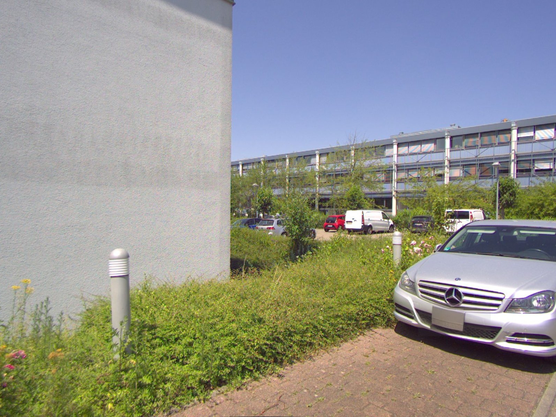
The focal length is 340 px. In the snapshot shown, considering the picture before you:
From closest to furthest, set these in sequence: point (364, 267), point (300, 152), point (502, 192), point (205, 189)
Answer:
point (364, 267) → point (205, 189) → point (502, 192) → point (300, 152)

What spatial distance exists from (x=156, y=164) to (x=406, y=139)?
39941 millimetres

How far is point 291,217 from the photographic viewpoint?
13963 millimetres

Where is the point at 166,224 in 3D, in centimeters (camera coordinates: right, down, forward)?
(-241, 33, 728)

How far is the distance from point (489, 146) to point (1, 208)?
40.6 meters

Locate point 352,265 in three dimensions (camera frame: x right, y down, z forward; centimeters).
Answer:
(139, 103, 644)

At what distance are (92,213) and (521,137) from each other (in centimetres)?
3829

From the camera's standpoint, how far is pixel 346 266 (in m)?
6.06

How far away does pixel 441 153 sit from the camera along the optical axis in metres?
38.9

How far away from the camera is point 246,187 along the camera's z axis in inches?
1826

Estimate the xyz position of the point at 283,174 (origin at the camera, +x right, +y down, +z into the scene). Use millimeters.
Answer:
(658, -4593, 48165)

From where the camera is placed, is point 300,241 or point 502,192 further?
point 502,192

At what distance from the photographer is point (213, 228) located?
8039mm

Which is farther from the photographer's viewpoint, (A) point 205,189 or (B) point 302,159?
(B) point 302,159

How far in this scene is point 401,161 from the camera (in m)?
42.2

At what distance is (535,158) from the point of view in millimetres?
33272

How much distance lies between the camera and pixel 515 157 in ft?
112

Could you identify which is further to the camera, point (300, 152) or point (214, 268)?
point (300, 152)

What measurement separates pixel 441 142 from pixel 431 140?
2.82 metres

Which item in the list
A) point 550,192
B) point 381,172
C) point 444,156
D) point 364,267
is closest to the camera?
point 364,267

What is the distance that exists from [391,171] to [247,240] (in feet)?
98.5

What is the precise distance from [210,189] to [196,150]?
0.92m

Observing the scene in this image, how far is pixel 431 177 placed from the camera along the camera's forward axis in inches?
1307
